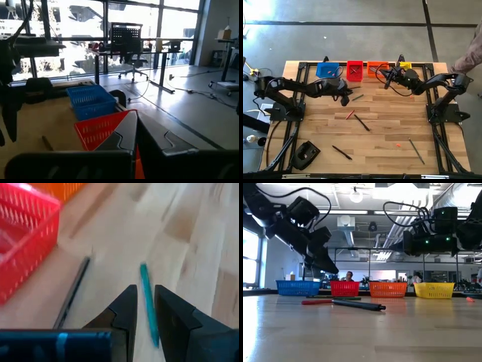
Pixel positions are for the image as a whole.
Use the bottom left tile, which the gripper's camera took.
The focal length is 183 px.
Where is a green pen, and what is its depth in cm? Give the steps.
Location: (147, 302)
Edges: (141, 263), (157, 347)
Apparent size = sqrt((157 - 141)^2 + (347 - 263)^2) = 86 px
True size ≈ 8.8 cm
Distance from the camera = focal length * true size / apparent size = 183 * 8.8 / 86 = 18.7 cm
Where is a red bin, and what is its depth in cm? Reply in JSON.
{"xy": [2, 244], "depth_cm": 19.8}
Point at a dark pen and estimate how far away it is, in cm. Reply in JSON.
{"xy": [72, 297], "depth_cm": 17.9}
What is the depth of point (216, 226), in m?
0.268
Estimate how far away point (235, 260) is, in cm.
23.6
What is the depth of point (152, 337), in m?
0.169
